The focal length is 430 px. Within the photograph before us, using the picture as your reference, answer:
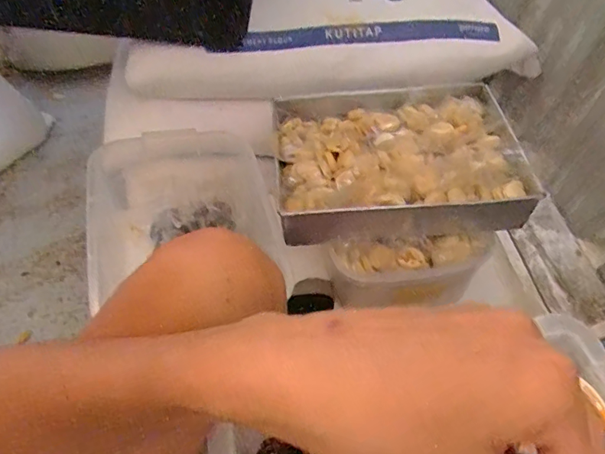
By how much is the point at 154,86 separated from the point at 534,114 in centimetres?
69.7

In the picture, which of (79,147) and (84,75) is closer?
(79,147)

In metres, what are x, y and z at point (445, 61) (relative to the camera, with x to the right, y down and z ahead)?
(0.245, -0.283, 0.734)

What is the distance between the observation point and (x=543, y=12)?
0.761 metres

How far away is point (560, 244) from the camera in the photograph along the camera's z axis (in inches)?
27.96

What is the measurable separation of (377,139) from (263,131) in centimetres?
23.7

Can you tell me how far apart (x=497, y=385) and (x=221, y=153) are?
71.4 centimetres

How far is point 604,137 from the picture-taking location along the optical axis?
0.680 metres

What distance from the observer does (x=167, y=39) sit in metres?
0.721

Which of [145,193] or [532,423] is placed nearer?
[532,423]

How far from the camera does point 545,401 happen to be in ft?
0.406

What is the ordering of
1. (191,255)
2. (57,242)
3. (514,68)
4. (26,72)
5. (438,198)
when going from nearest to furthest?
(191,255), (438,198), (514,68), (57,242), (26,72)

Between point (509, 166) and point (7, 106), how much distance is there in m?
1.018

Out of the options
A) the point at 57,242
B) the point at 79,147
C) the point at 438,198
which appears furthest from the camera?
the point at 79,147

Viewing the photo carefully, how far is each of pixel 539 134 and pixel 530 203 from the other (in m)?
0.341

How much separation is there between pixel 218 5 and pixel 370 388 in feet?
2.183

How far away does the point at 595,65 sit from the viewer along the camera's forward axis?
68.0 centimetres

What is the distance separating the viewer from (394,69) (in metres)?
0.728

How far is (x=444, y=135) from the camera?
62.0cm

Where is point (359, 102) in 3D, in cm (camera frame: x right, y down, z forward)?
(8.8, -19.2, 66.3)

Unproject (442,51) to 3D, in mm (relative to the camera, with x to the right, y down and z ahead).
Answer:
(237, -297, 726)

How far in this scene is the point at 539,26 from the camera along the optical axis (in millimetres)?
774

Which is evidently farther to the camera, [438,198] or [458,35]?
[458,35]
